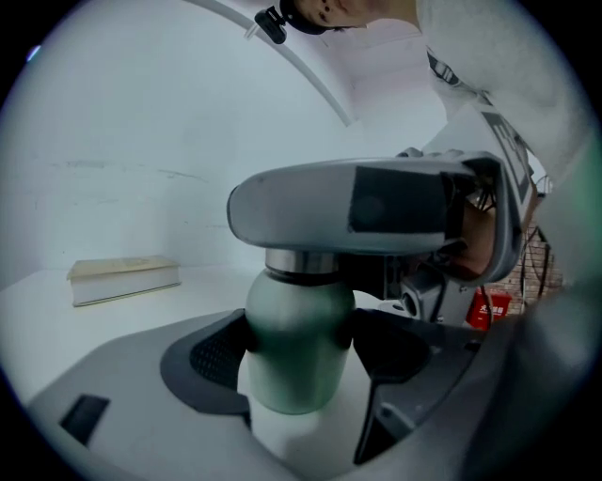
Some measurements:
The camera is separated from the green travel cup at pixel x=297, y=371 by 0.081 metres.
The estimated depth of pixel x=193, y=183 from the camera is 0.373 metres.
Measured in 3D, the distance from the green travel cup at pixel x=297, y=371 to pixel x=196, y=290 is 0.271 metres.
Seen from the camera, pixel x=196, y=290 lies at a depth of 0.246 metres.
